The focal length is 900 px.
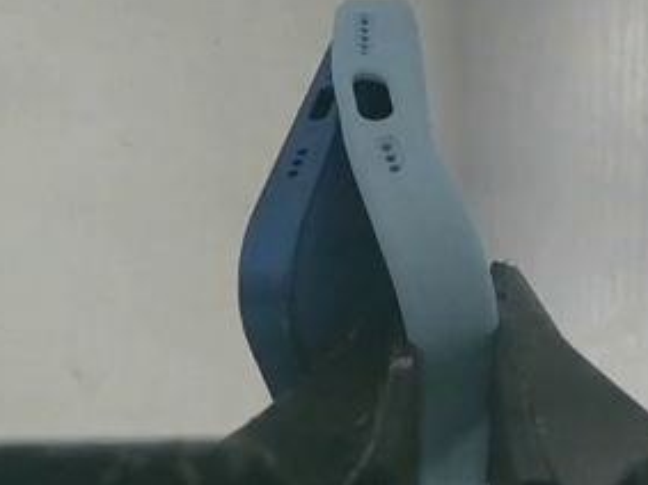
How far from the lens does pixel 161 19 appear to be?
0.790 feet

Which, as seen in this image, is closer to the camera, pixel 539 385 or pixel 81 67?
pixel 539 385

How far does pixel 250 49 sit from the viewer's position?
0.777 feet

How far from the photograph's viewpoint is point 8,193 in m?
0.293

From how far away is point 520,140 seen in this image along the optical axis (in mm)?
226

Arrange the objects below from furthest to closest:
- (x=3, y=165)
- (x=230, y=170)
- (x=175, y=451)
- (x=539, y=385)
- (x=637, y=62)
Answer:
(x=3, y=165) → (x=230, y=170) → (x=637, y=62) → (x=539, y=385) → (x=175, y=451)

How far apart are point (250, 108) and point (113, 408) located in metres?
0.141

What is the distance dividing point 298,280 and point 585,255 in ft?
0.473

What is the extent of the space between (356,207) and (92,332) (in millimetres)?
213

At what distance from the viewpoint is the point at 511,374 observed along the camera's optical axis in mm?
95

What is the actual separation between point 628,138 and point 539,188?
28 mm

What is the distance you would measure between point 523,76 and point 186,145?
99mm

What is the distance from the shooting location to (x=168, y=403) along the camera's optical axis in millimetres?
325

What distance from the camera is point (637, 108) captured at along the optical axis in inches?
8.27

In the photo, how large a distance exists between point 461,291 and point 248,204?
165mm

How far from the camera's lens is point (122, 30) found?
0.246 metres

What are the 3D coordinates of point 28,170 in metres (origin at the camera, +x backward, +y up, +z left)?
(-0.285, 0.022, 0.088)

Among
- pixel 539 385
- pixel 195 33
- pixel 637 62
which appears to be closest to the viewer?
pixel 539 385

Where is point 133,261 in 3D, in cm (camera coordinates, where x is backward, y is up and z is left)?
(-29.3, -0.5, 5.8)

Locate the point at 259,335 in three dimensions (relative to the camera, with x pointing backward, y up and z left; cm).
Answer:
(-11.9, -1.2, 0.8)

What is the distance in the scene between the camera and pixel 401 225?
111mm

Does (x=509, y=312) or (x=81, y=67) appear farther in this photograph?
(x=81, y=67)

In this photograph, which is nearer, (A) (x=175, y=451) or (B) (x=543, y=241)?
(A) (x=175, y=451)
